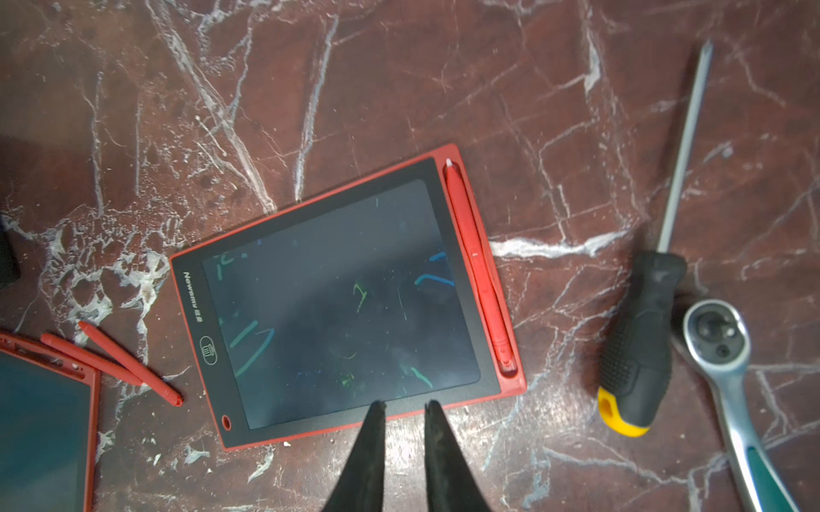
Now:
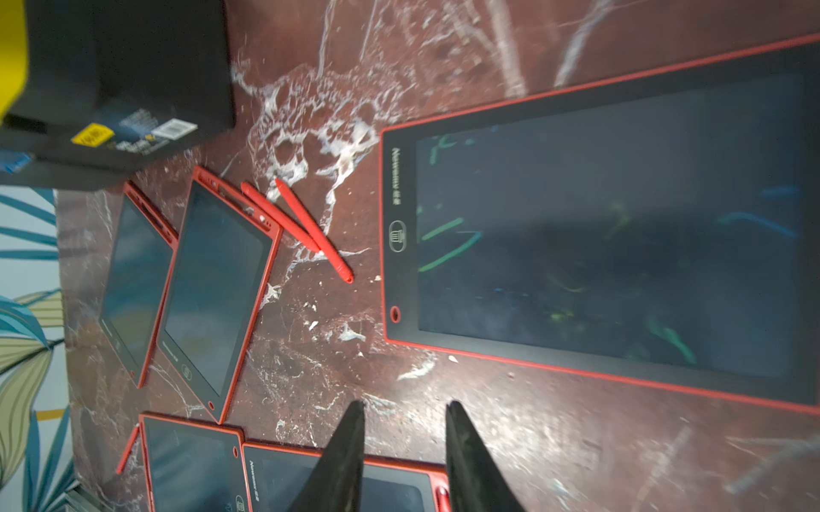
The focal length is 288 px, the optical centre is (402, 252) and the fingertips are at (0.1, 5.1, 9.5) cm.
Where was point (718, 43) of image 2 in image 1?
[381, 161]
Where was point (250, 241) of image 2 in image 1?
[68, 392]
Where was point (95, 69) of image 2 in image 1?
out of view
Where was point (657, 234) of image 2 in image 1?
[385, 300]
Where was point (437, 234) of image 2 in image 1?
[241, 340]
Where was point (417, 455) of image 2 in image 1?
out of view
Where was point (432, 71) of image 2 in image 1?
[202, 199]
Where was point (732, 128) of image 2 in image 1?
[402, 219]
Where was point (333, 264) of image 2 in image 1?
[159, 391]
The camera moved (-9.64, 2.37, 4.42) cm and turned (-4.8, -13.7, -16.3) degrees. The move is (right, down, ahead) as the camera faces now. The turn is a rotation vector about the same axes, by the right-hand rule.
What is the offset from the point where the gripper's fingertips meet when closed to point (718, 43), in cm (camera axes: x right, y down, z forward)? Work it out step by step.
Match in image 1: (381, 161)
Lens distortion: small
Without the rotation = (381, 161) rotated by (4.8, 13.7, 16.3) degrees = (482, 139)
Disparity in x = 482 - 718 = -236 px
Pixels from centre = 482 - 402 = 80 px
Depth = (focal length * move right - pixels from centre * move ahead) / disparity = (288 * (-9.64) - 80 * 4.42) / (-236) = (-2776.32 - 353.6) / (-236) = -3129.92 / (-236) = 13.3 cm
Right of the camera: about 14.7 cm
Down from the camera: about -9.0 cm
Offset = (right, down, depth) - fingertips = (14.7, -9.0, 13.3) - (0.1, 5.1, 9.5) = (14.6, -14.1, 3.8) cm
Would closing now pinch that exact spot? no
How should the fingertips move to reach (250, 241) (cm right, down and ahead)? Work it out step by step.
Match in image 1: (68, 392)
Lens distortion: small
Without the rotation = (68, 392) rotated by (4.8, 13.7, 16.3) degrees = (185, 271)
Disparity in x = 185 - 250 = -65 px
Pixels from centre = 185 - 402 = -217 px
Depth = (focal length * move right - pixels from centre * move ahead) / disparity = (288 * (-9.64) - (-217) * 4.42) / (-65) = (-2776.32 - (-959.14)) / (-65) = -1817.18 / (-65) = 28.0 cm
Right of the camera = (x - centre x) * depth / focal length = (250 - 402) * 28.0 / 288 = -14.8 cm
Down from the camera = (y - centre y) * depth / focal length = (241 - 252) * 28.0 / 288 = -1.1 cm
Offset = (right, down, depth) - fingertips = (-14.8, -1.1, 28.0) - (0.1, 5.1, 9.5) = (-14.9, -6.2, 18.5) cm
Would closing now pinch that exact spot? no
